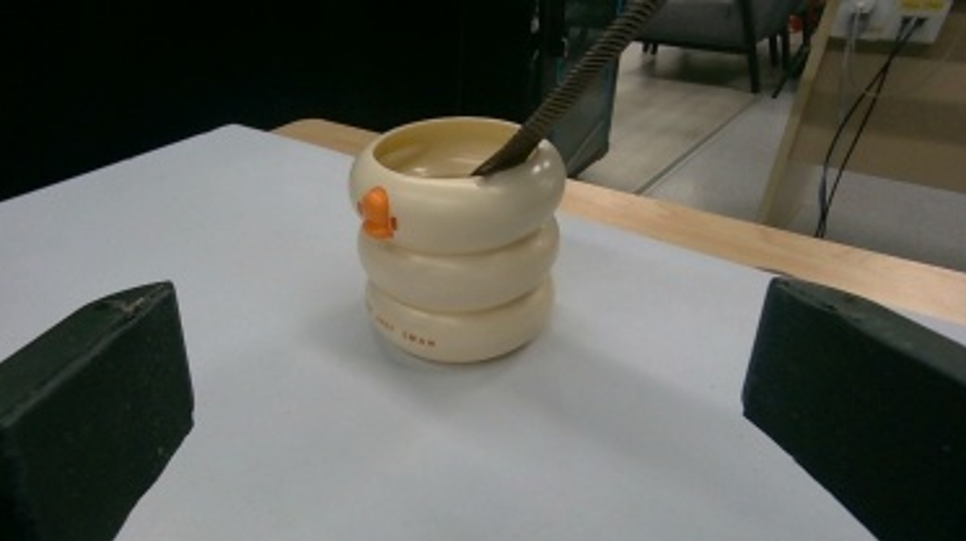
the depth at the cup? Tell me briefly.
Around 24.1 cm.
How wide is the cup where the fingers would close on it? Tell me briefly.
I'd estimate 9.6 cm.
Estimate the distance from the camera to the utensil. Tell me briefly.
23.1 cm.
